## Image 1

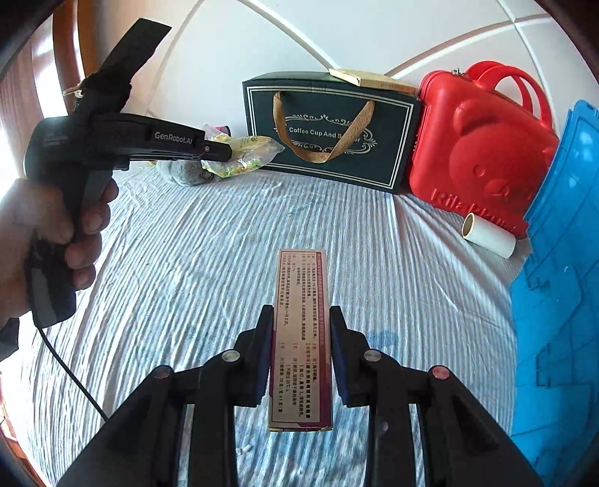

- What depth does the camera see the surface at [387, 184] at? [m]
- 0.375 m
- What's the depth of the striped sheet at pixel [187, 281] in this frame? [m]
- 0.279 m
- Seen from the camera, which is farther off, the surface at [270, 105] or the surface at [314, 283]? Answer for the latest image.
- the surface at [270, 105]
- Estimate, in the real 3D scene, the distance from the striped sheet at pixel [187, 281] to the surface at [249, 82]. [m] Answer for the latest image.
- 0.326 m
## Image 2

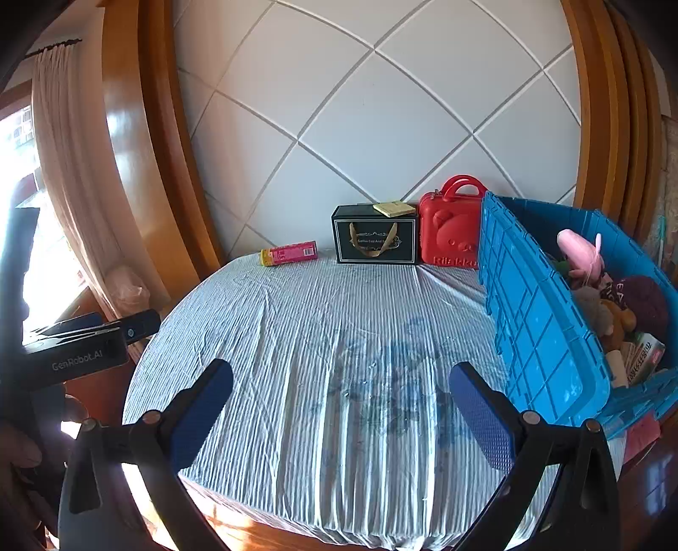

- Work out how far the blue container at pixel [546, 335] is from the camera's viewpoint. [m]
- 0.259 m
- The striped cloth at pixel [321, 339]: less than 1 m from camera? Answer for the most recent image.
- yep
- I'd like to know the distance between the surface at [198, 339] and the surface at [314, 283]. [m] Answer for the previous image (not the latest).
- 0.183 m
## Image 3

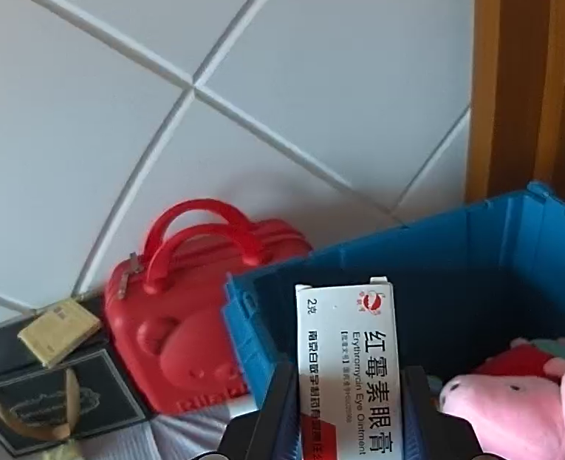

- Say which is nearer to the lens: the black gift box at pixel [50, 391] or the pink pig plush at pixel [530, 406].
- the pink pig plush
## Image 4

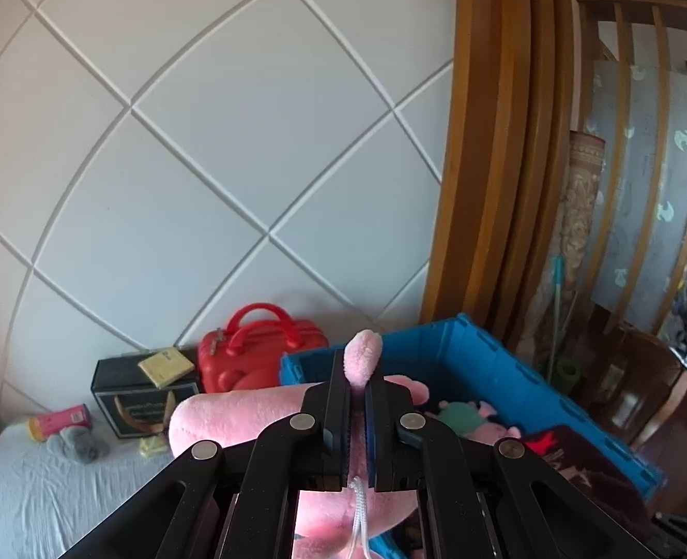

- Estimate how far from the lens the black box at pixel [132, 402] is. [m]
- 0.582 m
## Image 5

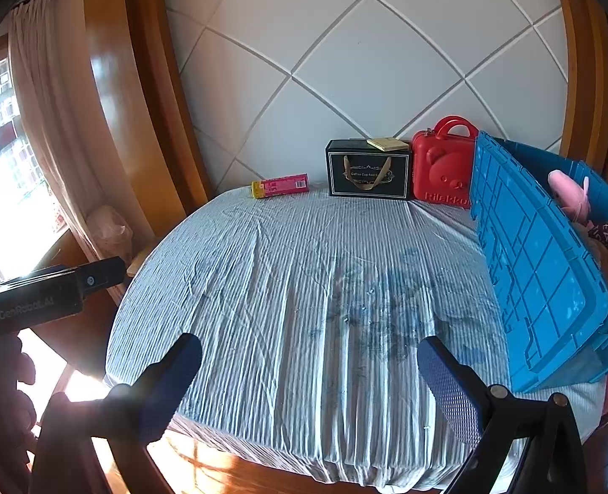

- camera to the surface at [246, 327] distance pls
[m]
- 0.545 m
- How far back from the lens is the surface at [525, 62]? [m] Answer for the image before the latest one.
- 0.612 m
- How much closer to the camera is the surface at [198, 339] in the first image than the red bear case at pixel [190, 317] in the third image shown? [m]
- 0.338 m
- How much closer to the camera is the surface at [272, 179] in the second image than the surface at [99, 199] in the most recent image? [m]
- 0.410 m
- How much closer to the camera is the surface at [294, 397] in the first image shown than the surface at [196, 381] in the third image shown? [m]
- 0.527 m
